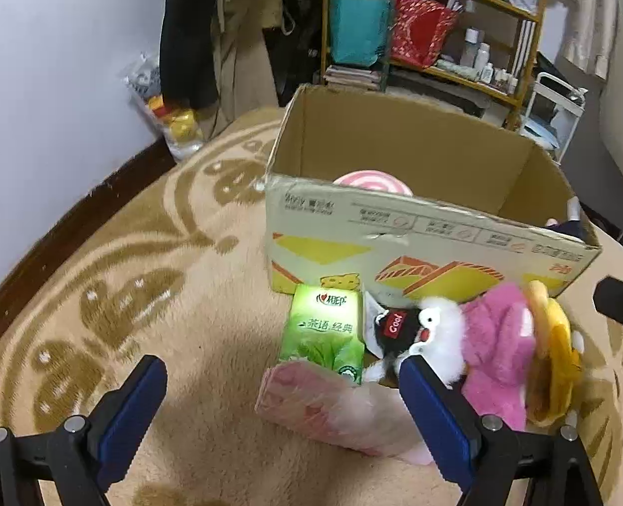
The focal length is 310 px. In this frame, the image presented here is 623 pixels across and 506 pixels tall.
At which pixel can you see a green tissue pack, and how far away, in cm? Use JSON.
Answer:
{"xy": [325, 332], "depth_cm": 19.0}

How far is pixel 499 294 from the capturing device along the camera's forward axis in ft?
0.54

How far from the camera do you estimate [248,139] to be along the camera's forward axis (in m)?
0.43

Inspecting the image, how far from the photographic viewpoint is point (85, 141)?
77.6cm

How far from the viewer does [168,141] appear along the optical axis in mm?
1010

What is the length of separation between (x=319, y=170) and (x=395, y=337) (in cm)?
18.8

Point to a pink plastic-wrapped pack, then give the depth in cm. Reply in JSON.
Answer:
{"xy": [328, 412], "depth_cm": 14.9}

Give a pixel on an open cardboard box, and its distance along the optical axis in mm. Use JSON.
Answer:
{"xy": [428, 257], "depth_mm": 184}

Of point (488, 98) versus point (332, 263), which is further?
point (488, 98)

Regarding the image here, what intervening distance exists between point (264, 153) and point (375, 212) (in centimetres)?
27.4

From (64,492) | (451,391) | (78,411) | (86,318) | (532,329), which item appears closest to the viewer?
(64,492)

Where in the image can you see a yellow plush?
[552,347]

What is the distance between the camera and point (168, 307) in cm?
21.5

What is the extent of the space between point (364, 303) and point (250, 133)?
35.1 cm

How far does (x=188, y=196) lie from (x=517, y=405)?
0.36 m

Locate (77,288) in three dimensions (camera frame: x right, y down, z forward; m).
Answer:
(-0.227, 0.031, 0.236)

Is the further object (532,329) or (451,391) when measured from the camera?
(532,329)

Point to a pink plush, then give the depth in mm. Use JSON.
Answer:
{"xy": [497, 347], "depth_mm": 147}

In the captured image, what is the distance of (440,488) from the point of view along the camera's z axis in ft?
0.49

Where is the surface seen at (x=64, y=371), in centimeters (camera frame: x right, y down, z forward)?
(-20.5, 9.7, 18.1)

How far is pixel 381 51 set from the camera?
805 millimetres

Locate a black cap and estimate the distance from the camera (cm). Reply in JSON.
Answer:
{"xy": [408, 330], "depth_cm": 18.5}

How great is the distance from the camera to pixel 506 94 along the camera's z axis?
77.4 cm
